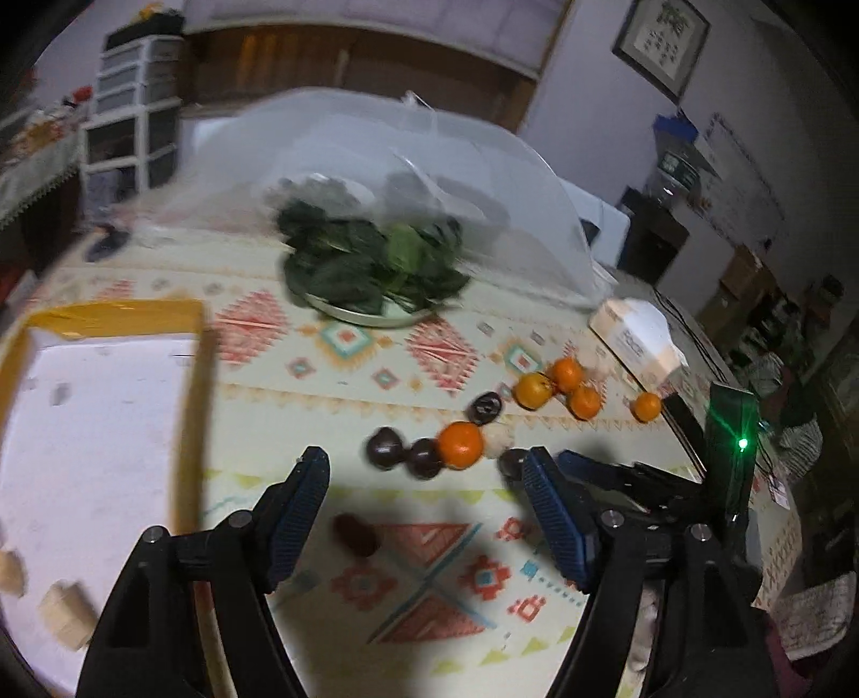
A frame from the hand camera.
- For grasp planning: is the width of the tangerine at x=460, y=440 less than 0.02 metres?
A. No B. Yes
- A. No
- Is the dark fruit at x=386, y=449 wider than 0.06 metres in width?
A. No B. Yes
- A. No
